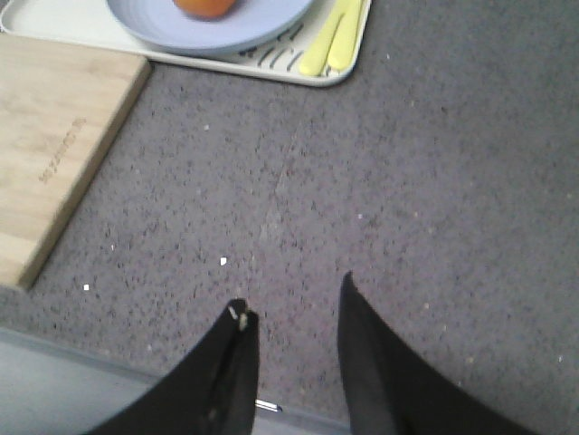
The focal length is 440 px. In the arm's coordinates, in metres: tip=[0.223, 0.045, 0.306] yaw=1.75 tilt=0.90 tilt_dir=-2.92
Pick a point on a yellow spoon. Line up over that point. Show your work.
Yellow spoon: at (336, 36)
Where the gripper would land: (316, 415)
Offset right in the image ~ 0.035 m
Offset up in the image ~ 0.330 m
Image right, in the arm's axes = (cos(yaw), sin(yaw)) = (cos(1.75), sin(1.75)) = (-0.178, 0.984)
Image up, in the arm's axes = (-sin(yaw), cos(yaw)) = (-0.984, -0.178)
Move = offset right * image right + offset up * image up = 0.035 * (-0.178, 0.984) + 0.330 * (-0.984, -0.178) = (-0.331, -0.024) m
Goal = tip + move = (0.223, 0.045) + (-0.331, -0.024) = (-0.108, 0.021) m
Distance to move = sqrt((-0.331)**2 + (-0.024)**2) = 0.332 m
Already lined up (within 0.02 m)? 0.332 >= 0.02, so no
